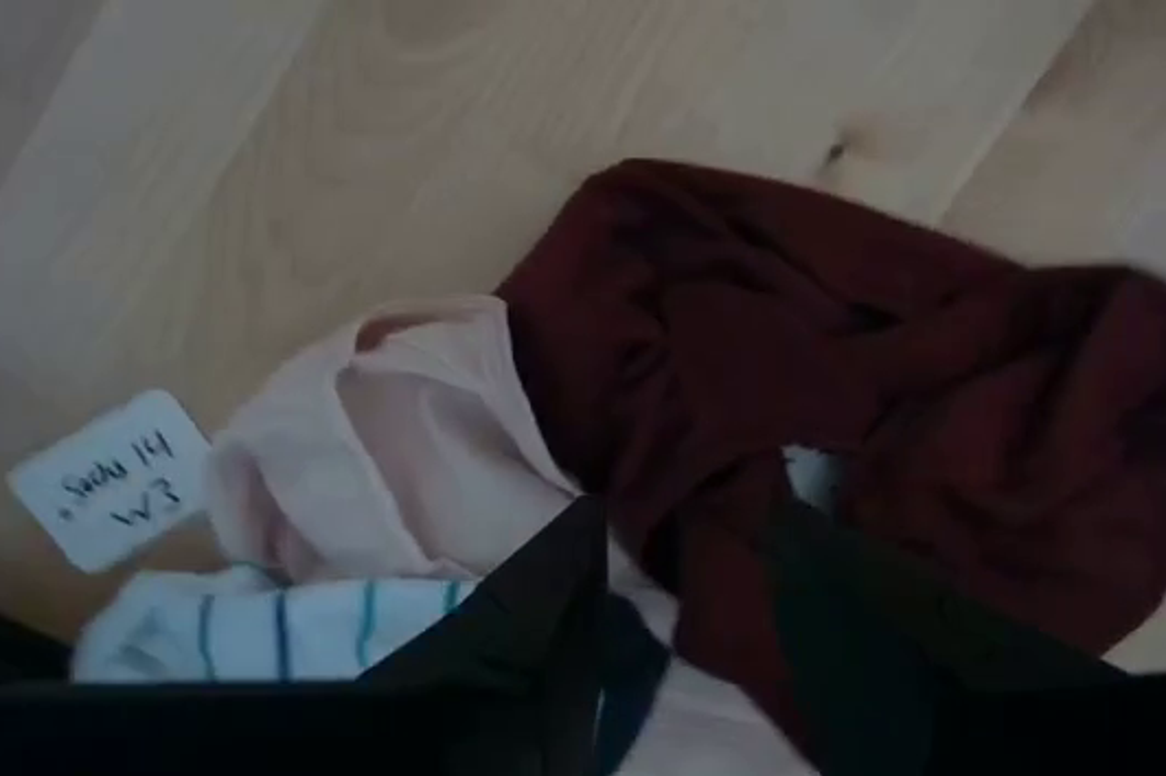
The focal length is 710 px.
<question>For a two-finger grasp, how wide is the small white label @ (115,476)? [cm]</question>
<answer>Approximately 3.7 centimeters</answer>
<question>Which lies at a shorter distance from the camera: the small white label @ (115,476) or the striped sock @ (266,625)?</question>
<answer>The striped sock</answer>
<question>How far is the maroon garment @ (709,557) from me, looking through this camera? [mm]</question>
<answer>Approximately 183 millimeters</answer>
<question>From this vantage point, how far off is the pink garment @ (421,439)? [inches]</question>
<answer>Approximately 6.9 inches</answer>
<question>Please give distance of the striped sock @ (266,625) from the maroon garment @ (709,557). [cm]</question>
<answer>Approximately 10.9 centimeters</answer>
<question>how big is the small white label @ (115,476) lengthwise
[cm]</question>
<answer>Approximately 5.3 centimeters</answer>
